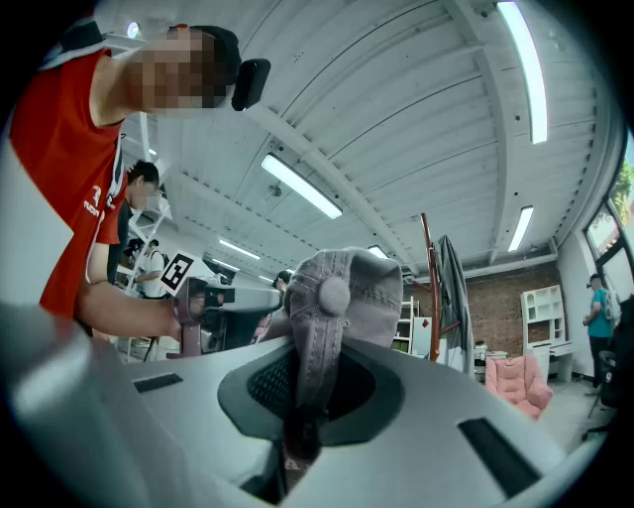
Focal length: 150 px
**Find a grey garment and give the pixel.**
<453, 287>

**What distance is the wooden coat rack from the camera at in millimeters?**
~480 mm

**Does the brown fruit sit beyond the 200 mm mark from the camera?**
I can't spot any brown fruit.

